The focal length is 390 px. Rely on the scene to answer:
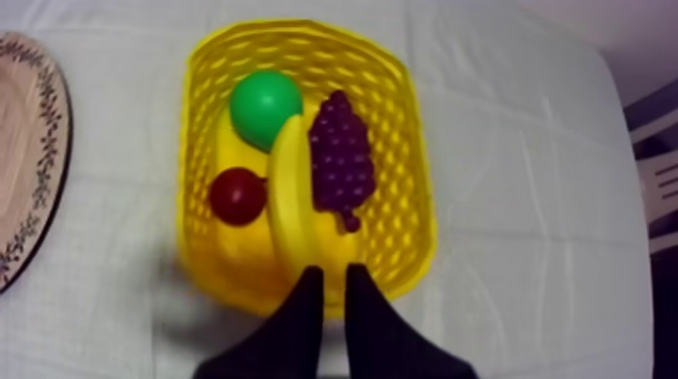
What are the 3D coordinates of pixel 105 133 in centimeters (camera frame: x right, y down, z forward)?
(-22.4, -5.3, 30.7)

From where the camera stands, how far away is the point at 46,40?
304mm

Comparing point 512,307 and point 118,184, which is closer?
point 118,184

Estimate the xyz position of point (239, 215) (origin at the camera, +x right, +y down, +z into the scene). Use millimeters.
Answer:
(-86, 19, 297)

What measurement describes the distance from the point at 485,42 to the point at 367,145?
0.940 feet

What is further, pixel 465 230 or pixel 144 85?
pixel 465 230

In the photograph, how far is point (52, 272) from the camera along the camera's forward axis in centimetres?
26.1

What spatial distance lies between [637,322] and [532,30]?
1.604 feet

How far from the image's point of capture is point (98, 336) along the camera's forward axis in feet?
0.857

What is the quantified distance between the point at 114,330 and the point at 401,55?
1.335 ft

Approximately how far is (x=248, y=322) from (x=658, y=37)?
2.755ft

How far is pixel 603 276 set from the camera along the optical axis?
456mm

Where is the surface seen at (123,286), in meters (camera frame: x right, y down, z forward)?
(-0.188, 0.080, 0.281)

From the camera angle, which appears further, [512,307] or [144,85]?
[512,307]

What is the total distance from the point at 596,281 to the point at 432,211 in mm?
344

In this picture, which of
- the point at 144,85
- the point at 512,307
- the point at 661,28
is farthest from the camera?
the point at 661,28

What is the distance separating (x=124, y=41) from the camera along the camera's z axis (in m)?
0.333

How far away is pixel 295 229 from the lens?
30.3 centimetres

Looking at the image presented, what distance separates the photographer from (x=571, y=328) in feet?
1.360

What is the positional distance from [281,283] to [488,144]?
285 millimetres

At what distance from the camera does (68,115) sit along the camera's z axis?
285mm

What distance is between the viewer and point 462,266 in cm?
38.6

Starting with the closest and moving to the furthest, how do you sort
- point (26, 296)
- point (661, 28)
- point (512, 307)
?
1. point (26, 296)
2. point (512, 307)
3. point (661, 28)
